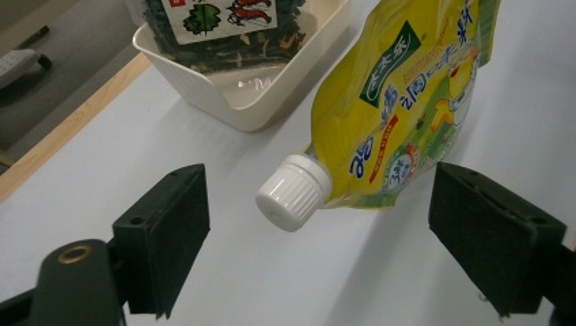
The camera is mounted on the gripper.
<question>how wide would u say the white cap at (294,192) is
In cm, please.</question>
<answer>1.9 centimetres.</answer>
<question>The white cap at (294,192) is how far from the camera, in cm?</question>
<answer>9.9 centimetres.</answer>
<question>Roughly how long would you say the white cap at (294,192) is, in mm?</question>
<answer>26 millimetres.</answer>
